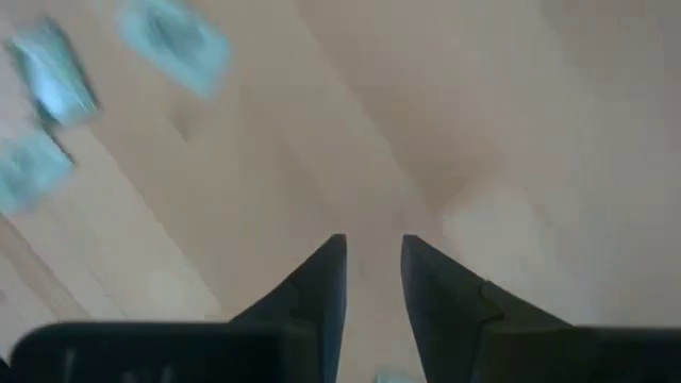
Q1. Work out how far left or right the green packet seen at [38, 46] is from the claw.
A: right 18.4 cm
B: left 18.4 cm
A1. B

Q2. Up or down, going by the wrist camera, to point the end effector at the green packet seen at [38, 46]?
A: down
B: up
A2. B

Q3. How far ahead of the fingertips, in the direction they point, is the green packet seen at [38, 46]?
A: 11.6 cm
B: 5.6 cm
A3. A

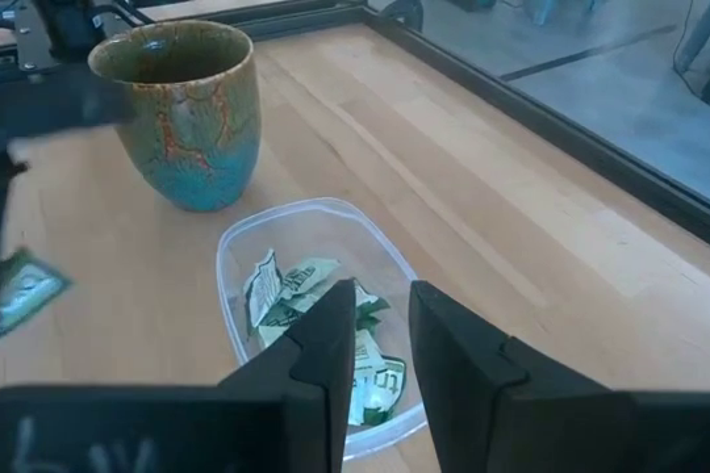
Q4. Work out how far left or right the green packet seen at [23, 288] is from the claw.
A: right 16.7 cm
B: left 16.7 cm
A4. B

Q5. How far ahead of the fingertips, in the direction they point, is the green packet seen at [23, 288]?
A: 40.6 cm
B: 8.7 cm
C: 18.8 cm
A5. B

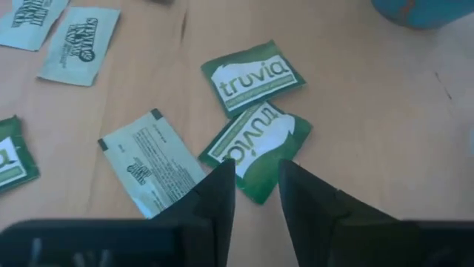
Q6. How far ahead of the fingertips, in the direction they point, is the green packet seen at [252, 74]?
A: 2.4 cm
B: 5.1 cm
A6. B

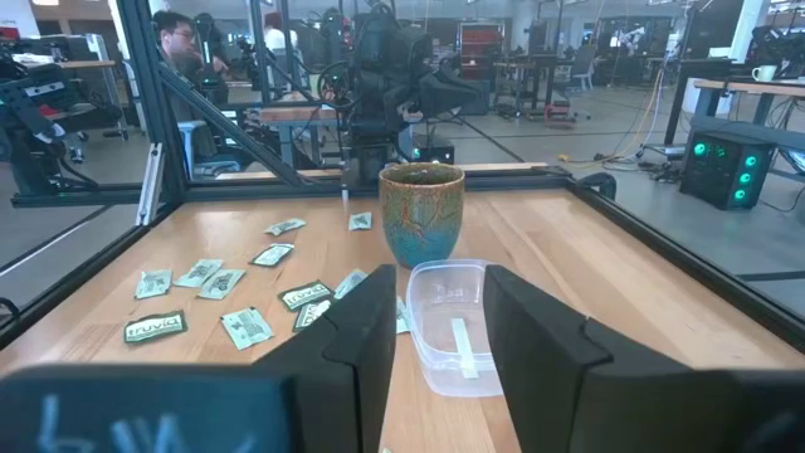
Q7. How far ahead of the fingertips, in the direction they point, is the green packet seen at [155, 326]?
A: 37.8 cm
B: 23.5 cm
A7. B

